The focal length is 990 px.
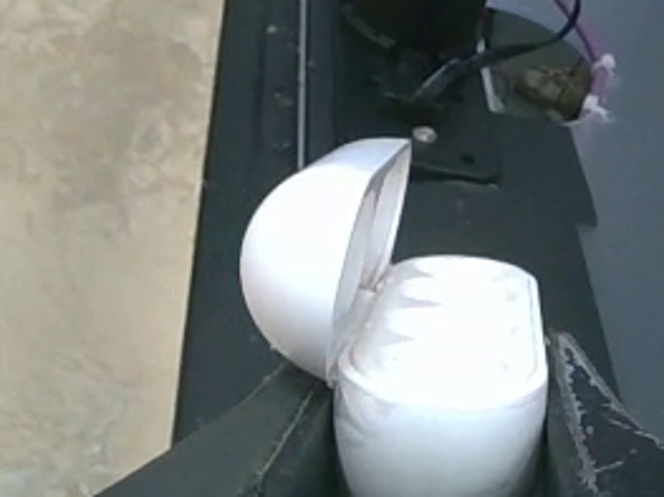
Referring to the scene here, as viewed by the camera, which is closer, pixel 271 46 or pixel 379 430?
pixel 379 430

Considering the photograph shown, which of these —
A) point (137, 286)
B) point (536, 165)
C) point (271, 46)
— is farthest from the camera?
point (271, 46)

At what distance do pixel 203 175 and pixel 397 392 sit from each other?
292mm

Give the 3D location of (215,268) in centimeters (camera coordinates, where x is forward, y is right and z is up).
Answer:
(35.9, -3.9, -0.7)

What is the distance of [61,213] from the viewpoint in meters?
0.36

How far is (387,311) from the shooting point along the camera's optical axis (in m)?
0.12

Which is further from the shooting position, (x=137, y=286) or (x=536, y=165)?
(x=536, y=165)

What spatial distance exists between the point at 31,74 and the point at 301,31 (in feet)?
0.41

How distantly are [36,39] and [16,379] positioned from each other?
16.6cm

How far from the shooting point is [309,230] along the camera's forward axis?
0.357ft

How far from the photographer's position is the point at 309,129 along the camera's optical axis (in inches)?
16.39

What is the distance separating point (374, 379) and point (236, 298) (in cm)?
25.0

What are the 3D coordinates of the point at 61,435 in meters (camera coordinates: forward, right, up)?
(0.301, -0.075, -0.053)

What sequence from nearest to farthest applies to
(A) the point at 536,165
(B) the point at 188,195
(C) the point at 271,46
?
(B) the point at 188,195
(A) the point at 536,165
(C) the point at 271,46

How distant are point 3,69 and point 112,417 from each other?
163 millimetres

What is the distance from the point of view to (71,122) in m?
0.39

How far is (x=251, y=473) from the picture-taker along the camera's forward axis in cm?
9.3

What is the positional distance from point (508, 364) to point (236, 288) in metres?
0.25

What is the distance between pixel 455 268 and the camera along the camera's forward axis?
12.5 cm

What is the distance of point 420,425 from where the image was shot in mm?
102

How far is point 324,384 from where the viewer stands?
0.12 metres

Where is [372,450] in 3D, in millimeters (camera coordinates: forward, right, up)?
(105, 4, -21)
